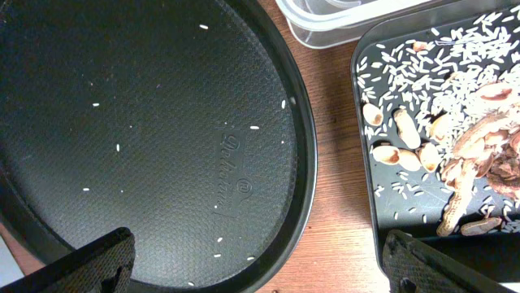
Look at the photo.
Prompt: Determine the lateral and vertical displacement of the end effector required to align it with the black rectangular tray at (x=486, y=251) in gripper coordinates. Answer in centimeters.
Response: right: 17.6, then down: 8.8

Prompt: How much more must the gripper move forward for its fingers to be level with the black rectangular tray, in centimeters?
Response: 8.0

